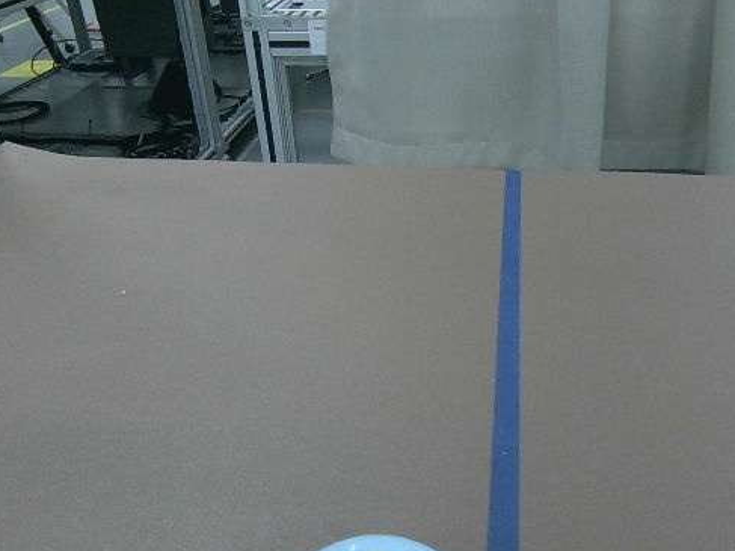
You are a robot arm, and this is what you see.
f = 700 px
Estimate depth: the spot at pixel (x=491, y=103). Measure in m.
1.020 meters.

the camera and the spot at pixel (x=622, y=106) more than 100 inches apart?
Nope.

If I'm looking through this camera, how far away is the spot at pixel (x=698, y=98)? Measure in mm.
950 millimeters.

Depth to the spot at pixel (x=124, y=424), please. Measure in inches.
11.4 inches.

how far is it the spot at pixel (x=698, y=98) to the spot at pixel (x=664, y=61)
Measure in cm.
7.1 centimeters.

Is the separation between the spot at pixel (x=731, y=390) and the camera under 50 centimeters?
Yep.

